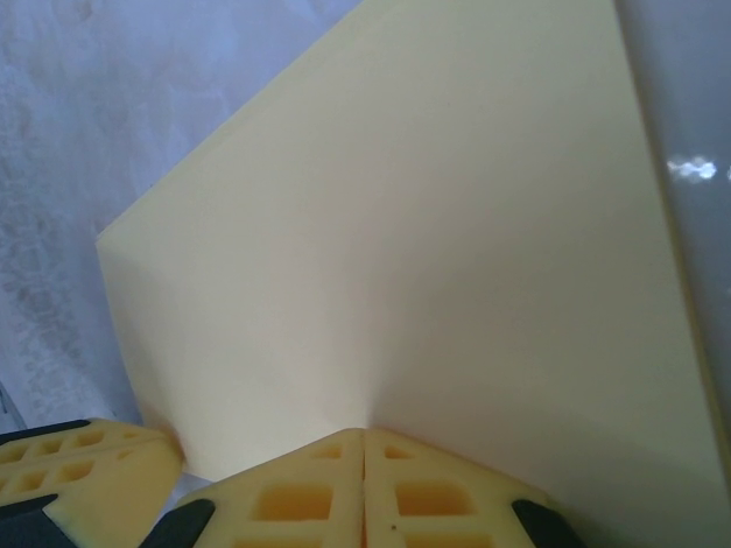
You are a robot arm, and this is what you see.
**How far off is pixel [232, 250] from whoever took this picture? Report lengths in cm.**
roughly 11 cm

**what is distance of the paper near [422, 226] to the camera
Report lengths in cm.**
roughly 7 cm

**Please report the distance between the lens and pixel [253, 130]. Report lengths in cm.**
roughly 10 cm

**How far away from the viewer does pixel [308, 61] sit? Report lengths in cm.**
roughly 8 cm

